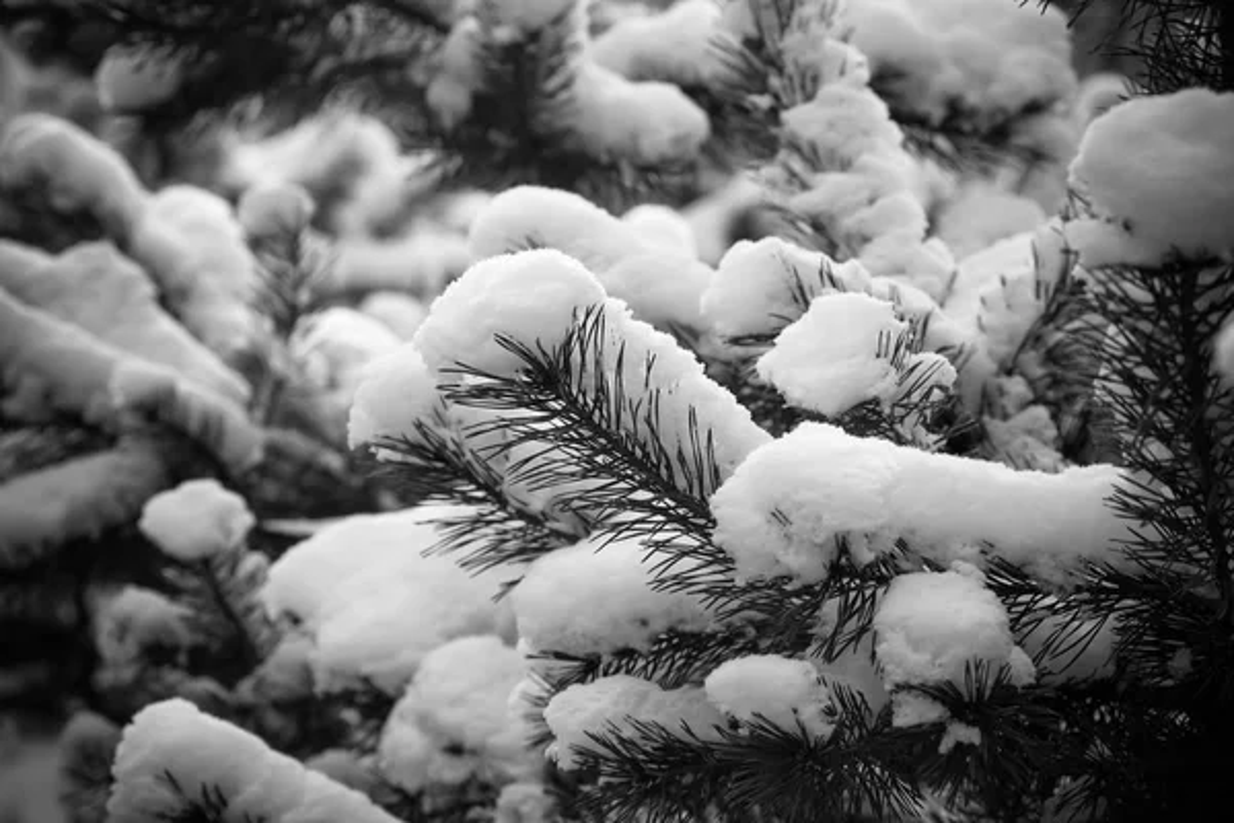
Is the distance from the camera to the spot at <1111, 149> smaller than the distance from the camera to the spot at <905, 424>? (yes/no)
yes
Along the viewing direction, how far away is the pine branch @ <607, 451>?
0.675 meters
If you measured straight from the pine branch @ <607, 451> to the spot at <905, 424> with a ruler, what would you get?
0.208 meters
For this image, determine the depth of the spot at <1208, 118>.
0.595 meters
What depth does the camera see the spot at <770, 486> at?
0.631 meters
